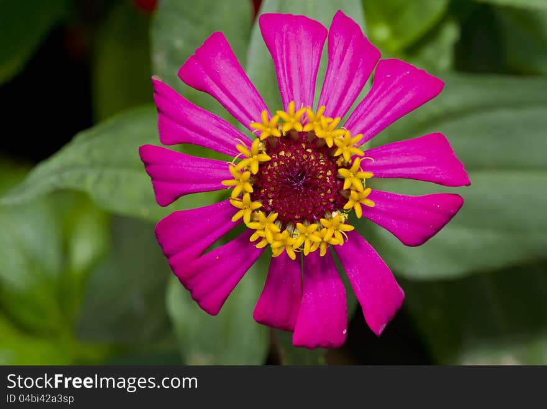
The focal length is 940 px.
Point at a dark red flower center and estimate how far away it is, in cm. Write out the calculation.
Position in the image: (298, 179)
Edges: (288, 132), (309, 221)
Size in the image = √((309 - 288)² + (221 - 132)²) = 91 px
Physical size ≈ 1.7 cm
Distance from the camera = focal length · physical size / size in the image = 940 · 1.7 / 91 = 17.6 cm
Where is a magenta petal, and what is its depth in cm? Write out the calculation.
Position in the image: (346, 65)
Edges: (337, 115), (352, 20)
Size in the image = √((352 - 337)² + (115 - 20)²) = 96 px
Physical size ≈ 1.7 cm
Distance from the camera = focal length · physical size / size in the image = 940 · 1.7 / 96 = 16.6 cm
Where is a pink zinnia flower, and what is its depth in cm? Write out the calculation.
Position in the image: (299, 178)
Edges: (294, 342), (306, 18)
Size in the image = √((306 - 294)² + (342 - 18)²) = 324 px
Physical size ≈ 5.9 cm
Distance from the camera = focal length · physical size / size in the image = 940 · 5.9 / 324 = 17.1 cm
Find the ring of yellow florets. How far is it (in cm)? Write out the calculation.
Position in the image: (326, 219)
Edges: (289, 256), (310, 108)
Size in the image = √((310 - 289)² + (256 - 108)²) = 149 px
Physical size ≈ 2.7 cm
Distance from the camera = focal length · physical size / size in the image = 940 · 2.7 / 149 = 17.0 cm
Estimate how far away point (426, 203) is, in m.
0.165
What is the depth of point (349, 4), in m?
0.186
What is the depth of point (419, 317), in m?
0.233
